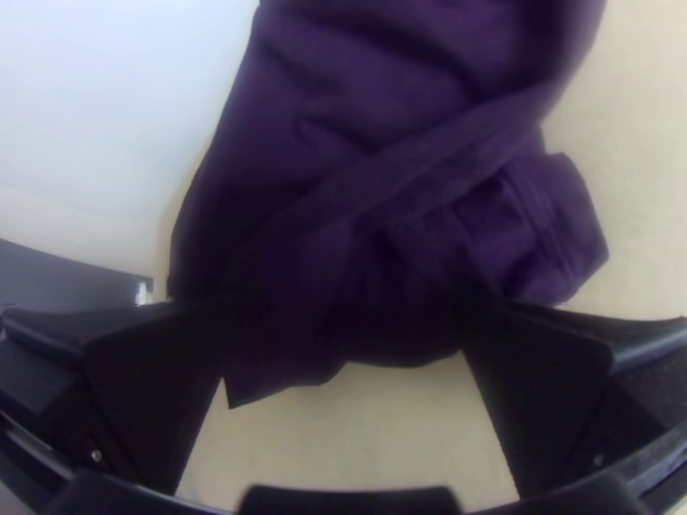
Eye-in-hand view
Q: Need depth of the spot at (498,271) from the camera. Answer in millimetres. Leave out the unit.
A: 104
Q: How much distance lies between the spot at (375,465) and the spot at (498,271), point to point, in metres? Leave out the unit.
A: 0.128
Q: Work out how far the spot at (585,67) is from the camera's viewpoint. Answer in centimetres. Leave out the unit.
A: 9.5
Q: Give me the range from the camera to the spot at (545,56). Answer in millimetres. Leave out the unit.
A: 97
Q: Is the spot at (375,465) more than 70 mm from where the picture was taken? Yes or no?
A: yes
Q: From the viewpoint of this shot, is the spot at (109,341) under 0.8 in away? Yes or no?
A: no
